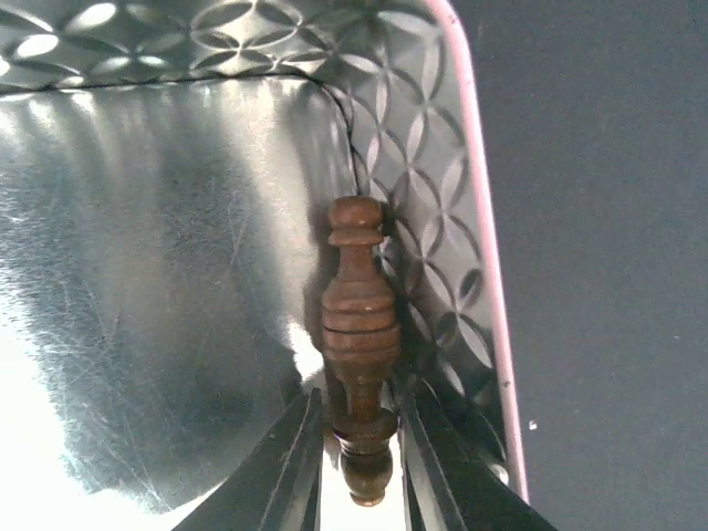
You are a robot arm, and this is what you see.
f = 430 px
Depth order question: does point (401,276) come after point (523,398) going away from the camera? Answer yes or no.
No.
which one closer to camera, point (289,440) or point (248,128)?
Point (289,440).
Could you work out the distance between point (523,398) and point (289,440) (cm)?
About 9.1 cm.
